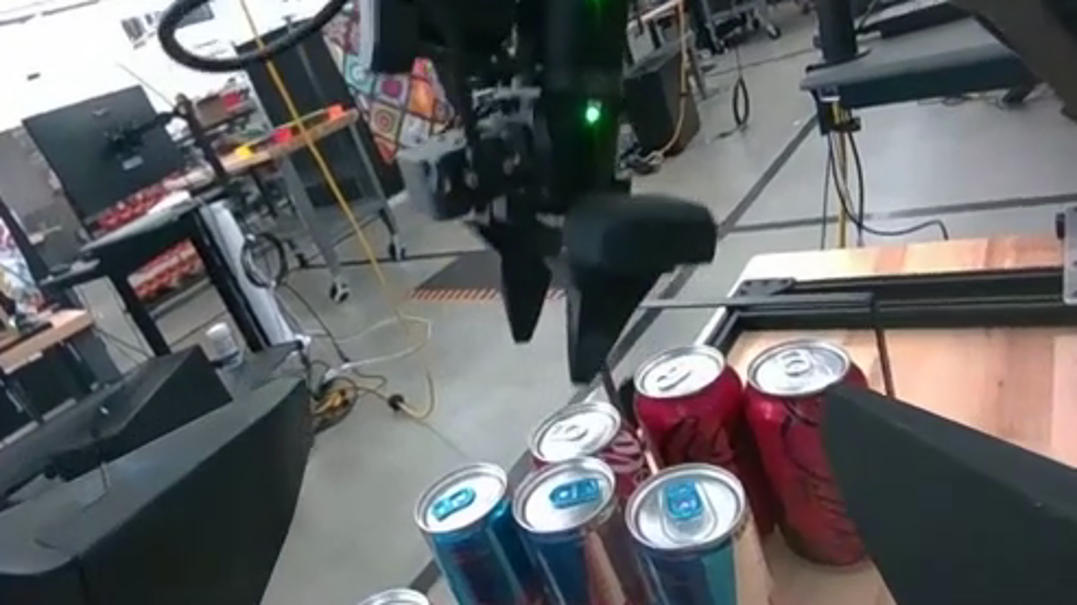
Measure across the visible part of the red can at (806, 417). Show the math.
Real size ~ 12.5 cm
Opposite edges: (806, 341), (806, 555)
Size in pixels = 555 - 341 = 214 px
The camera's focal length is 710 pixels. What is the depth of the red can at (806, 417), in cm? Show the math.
Distance from the camera = focal length * real size / size in pixels = 710 * 12.5 / 214 = 41.5 cm
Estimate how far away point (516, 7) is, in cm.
32.6
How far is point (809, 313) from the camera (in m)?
0.710
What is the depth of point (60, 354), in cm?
262.1
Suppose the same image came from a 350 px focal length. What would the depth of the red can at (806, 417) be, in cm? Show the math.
Distance from the camera = focal length * real size / size in pixels = 350 * 12.5 / 214 = 20.4 cm
